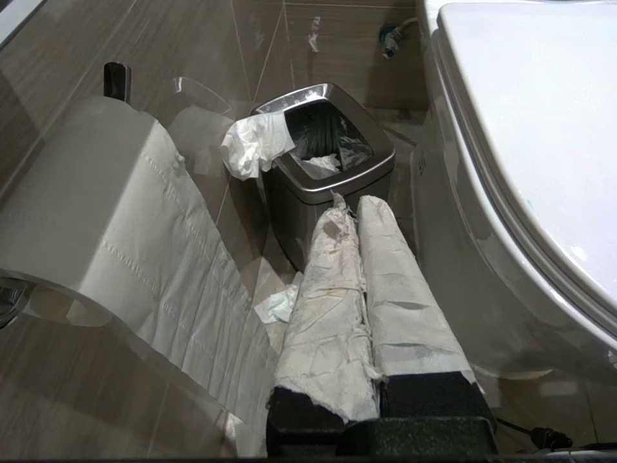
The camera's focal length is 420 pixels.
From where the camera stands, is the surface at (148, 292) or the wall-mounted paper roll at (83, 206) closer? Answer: the wall-mounted paper roll at (83, 206)
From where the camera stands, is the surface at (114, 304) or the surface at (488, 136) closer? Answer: the surface at (114, 304)
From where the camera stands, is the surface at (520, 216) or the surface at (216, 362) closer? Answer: the surface at (216, 362)
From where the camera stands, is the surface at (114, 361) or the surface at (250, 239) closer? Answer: the surface at (114, 361)
